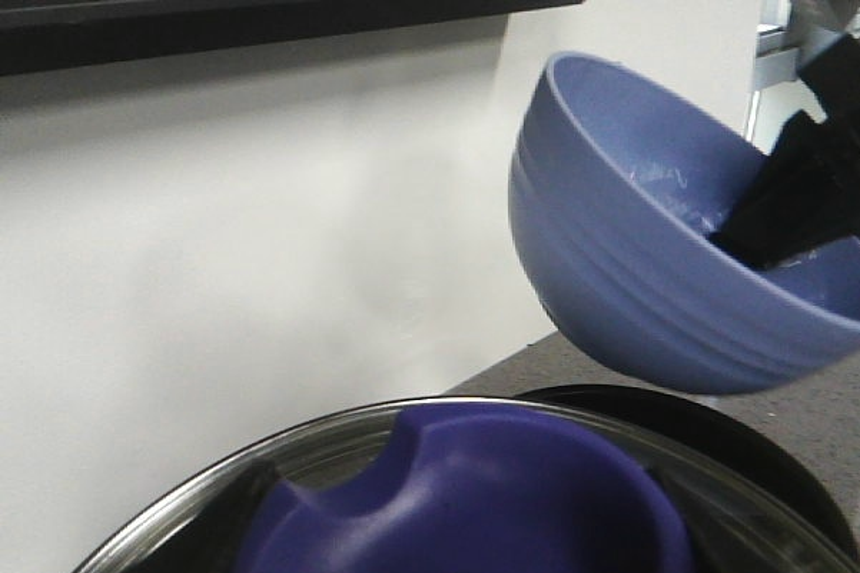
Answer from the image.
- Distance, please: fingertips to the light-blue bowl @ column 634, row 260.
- approx 0.124 meters
